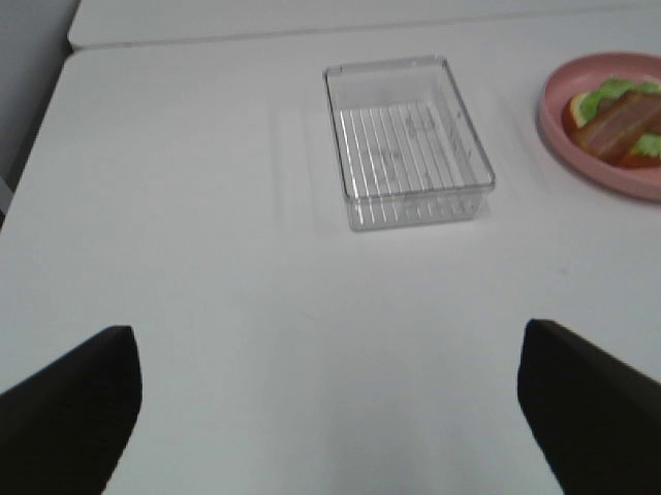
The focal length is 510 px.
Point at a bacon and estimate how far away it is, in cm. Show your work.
Pixel: (614, 131)
Edges: (609, 108), (635, 142)
Size in the image = sqrt((635 - 609)**2 + (142 - 108)**2) = 43 px
Real size ~ 4.3 cm
Distance = focal length * real size / size in the image = 510 * 4.3 / 43 = 51.0 cm
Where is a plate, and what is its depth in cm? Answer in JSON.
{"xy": [581, 74], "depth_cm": 58.1}
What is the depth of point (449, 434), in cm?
35.9
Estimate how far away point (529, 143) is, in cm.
54.1
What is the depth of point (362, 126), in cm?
56.6
